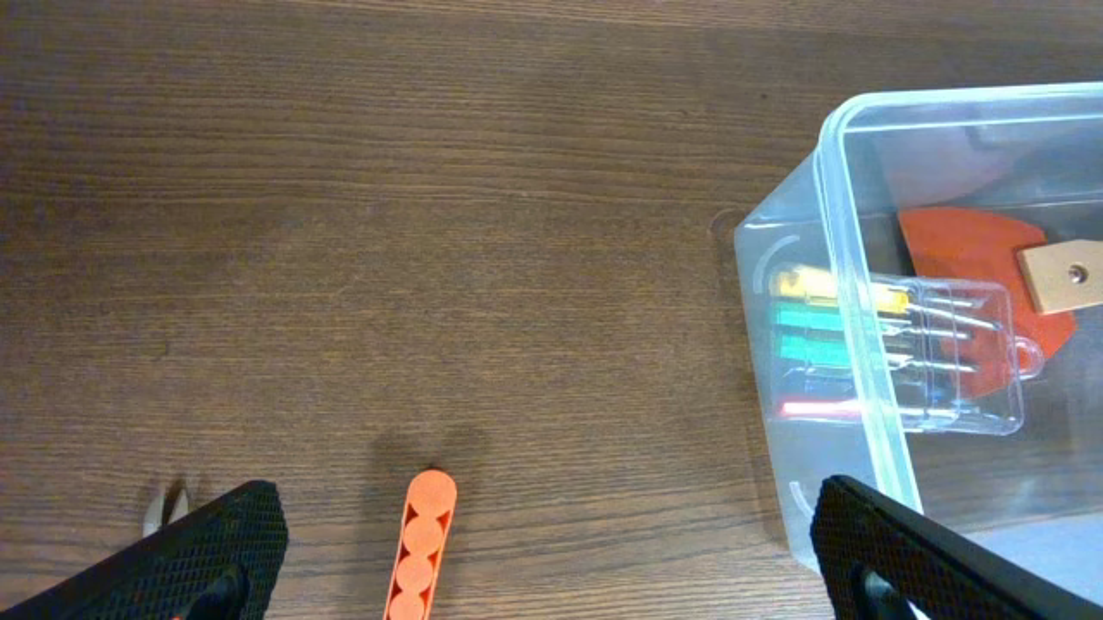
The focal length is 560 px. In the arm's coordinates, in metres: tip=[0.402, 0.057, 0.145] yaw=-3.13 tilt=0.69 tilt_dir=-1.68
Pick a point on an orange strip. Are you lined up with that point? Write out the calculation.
Orange strip: pixel (431, 496)
Where the gripper would land if lowered straight down: (515, 467)
Offset right in the picture: about -0.033 m
Offset up in the picture: about -0.011 m
Picture right, in the arm's axes = (cos(yaw), sin(yaw)) = (cos(-3.13), sin(-3.13)) = (-1.000, -0.012)
Picture up, in the arm's axes = (-sin(yaw), cos(yaw)) = (0.012, -1.000)
Move = offset right * picture right + offset up * picture up = -0.033 * (-1.000, -0.012) + (-0.011) * (0.012, -1.000) = (0.033, 0.011) m
Target = tip + move = (0.402, 0.057) + (0.033, 0.011) = (0.435, 0.068) m
Distance to move = sqrt(0.033^2 + 0.011^2) = 0.035 m
Lined up (within 0.02 m)? 0.035 >= 0.02, so no
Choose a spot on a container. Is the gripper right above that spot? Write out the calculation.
Container: pixel (993, 148)
Where the gripper would land if lowered straight down: (515, 467)
Offset right in the picture: about 0.191 m
Offset up in the picture: about 0.129 m
Picture right, in the arm's axes = (cos(yaw), sin(yaw)) = (cos(-3.13), sin(-3.13)) = (-1.000, -0.012)
Picture up, in the arm's axes = (-sin(yaw), cos(yaw)) = (0.012, -1.000)
Move = offset right * picture right + offset up * picture up = 0.191 * (-1.000, -0.012) + 0.129 * (0.012, -1.000) = (-0.189, -0.131) m
Target = tip + move = (0.402, 0.057) + (-0.189, -0.131) = (0.213, -0.074) m
Distance to move = sqrt((-0.189)^2 + (-0.131)^2) = 0.230 m
Lined up (within 0.02 m)? 0.230 >= 0.02, so no
